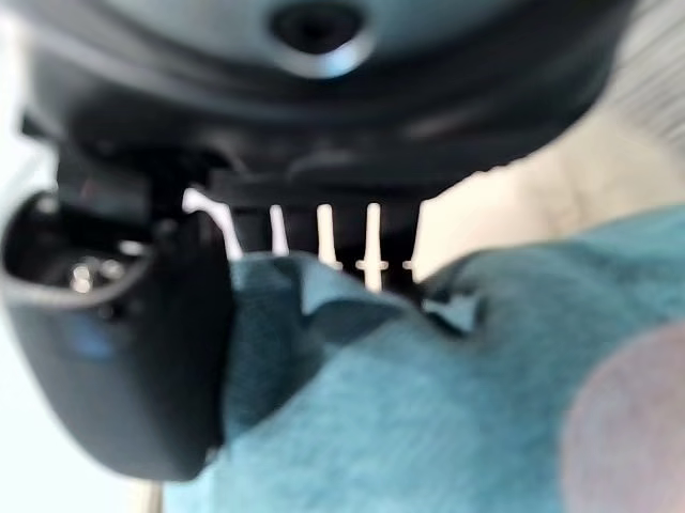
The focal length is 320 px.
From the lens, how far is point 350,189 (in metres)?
0.069

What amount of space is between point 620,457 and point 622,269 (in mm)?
46

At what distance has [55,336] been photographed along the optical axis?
0.051 metres

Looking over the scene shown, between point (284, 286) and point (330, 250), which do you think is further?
point (330, 250)

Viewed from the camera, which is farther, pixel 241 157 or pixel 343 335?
pixel 343 335

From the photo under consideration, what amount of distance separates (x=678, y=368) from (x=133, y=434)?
10.6 centimetres

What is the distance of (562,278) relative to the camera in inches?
3.29

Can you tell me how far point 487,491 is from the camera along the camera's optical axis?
63 mm

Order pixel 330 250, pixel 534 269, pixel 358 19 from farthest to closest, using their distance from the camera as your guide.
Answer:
pixel 330 250
pixel 534 269
pixel 358 19

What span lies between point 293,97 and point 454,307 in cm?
6.5

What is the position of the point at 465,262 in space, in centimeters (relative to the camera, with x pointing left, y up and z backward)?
(-3.8, 0.2, -10.0)

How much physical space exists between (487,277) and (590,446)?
0.043m

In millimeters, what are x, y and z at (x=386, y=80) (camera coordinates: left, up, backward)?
(-6, 26, -45)

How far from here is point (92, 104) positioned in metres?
0.045

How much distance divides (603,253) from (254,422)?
0.099m

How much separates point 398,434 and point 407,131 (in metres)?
0.058

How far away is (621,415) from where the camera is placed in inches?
2.51

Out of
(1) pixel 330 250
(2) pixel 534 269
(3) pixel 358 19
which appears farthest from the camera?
(1) pixel 330 250

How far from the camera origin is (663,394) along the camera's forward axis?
2.43 inches

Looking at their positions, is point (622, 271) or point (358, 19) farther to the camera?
point (622, 271)

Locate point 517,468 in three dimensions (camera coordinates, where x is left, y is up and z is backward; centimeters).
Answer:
(-3.5, -4.0, -6.4)

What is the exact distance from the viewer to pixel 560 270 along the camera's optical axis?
8.6cm

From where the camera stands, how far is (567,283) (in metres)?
0.082
